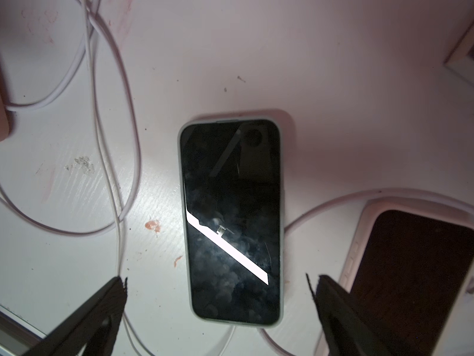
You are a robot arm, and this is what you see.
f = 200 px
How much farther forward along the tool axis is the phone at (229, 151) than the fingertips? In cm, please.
Approx. 6.7 centimetres.
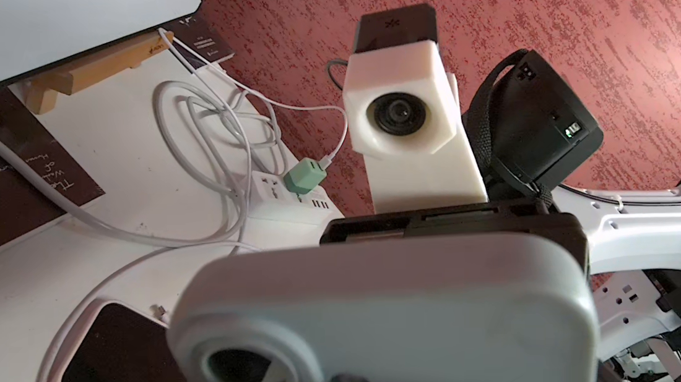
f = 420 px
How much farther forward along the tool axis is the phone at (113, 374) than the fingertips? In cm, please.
Approx. 12.9 centimetres.
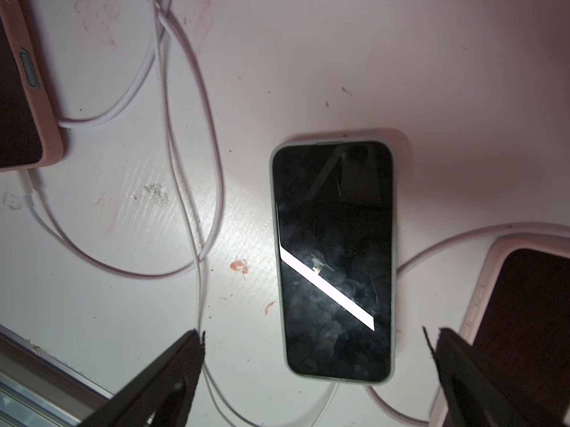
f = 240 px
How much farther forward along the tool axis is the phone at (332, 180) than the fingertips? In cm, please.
Approx. 6.9 centimetres.
